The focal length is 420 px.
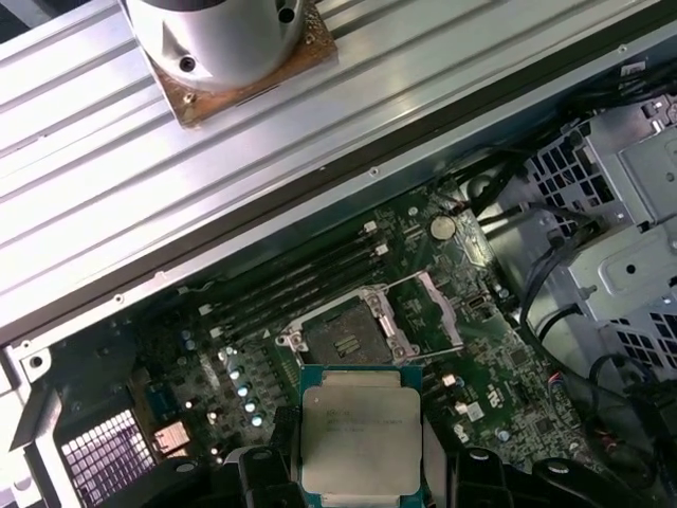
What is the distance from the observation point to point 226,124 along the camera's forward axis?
1.250ft

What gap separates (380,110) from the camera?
38.1cm

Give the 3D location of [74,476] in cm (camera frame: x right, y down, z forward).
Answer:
(-14.0, 11.7, 22.2)

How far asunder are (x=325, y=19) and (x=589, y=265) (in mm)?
307

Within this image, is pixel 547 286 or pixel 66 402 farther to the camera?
pixel 547 286

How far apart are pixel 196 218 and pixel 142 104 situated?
0.119m

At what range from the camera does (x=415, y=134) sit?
20.3 centimetres

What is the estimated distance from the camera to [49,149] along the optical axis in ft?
1.260

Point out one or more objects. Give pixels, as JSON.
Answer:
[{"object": "cpu cover", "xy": [433, 311]}]

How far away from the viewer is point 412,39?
38.3 cm

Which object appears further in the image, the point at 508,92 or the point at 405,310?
the point at 405,310

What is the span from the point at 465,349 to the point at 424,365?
37mm

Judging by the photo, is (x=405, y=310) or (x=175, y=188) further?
(x=175, y=188)

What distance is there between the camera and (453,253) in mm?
349

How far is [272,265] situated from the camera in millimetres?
348

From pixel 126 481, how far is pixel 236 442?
0.297ft

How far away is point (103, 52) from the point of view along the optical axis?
39.0 centimetres

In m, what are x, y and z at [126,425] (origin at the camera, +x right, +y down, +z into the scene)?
(-0.149, 0.119, 0.296)
